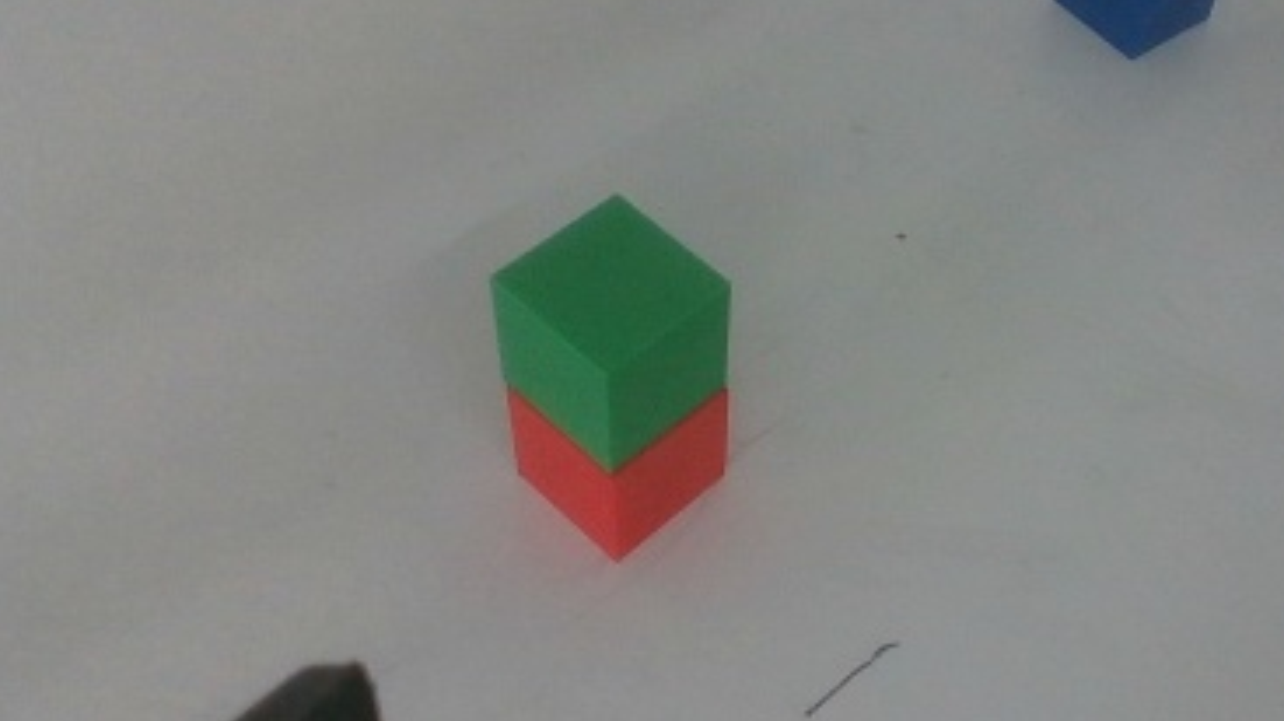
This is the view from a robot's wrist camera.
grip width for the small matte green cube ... 6.9 cm
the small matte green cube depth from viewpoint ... 45.7 cm
